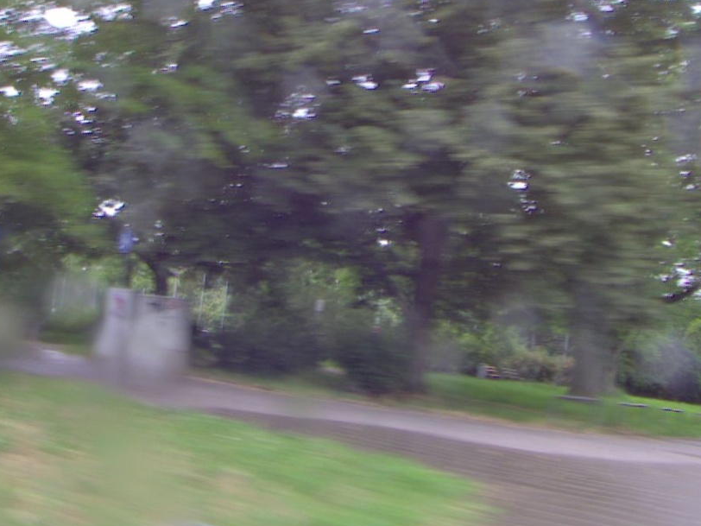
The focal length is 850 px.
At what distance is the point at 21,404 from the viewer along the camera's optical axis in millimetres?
8669

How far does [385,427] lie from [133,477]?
560cm

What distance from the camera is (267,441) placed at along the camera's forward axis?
8.40m

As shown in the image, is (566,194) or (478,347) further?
(478,347)

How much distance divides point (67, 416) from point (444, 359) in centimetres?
3932

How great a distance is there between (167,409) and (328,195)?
13.5 feet

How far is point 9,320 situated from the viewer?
821 inches

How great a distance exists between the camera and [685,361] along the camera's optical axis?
211 ft

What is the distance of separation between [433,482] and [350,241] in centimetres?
720

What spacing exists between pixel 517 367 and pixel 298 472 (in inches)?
1842

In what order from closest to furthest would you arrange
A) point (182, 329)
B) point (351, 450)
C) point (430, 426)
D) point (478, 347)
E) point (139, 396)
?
point (351, 450), point (139, 396), point (430, 426), point (182, 329), point (478, 347)

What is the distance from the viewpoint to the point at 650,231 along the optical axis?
49.2 ft

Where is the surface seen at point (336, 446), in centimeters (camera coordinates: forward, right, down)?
(837, -14, 175)

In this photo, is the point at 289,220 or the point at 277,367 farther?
the point at 277,367

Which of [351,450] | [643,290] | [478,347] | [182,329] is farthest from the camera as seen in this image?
[478,347]

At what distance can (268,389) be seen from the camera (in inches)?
585

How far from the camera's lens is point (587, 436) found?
1503 cm

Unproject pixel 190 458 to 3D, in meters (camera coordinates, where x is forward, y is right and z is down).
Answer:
(7.21, -1.39, 1.63)

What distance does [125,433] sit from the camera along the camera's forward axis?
8033 millimetres

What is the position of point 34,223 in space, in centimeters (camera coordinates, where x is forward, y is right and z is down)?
(2427, -925, -115)

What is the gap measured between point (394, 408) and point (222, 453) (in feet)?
23.6

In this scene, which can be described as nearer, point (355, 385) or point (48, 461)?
point (48, 461)

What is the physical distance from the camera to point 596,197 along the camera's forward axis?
12.2 meters
